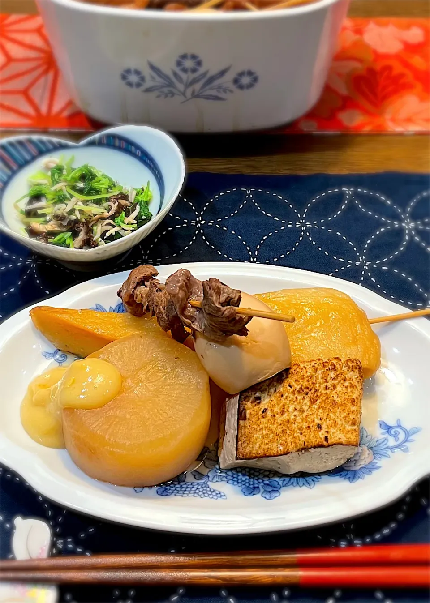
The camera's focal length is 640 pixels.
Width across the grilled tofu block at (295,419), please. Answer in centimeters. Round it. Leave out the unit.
5
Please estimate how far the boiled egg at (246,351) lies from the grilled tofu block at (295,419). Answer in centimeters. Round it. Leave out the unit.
4
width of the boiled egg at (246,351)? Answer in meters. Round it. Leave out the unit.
0.04
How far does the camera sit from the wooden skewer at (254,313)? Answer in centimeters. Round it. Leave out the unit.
29
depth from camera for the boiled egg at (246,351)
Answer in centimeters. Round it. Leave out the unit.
30
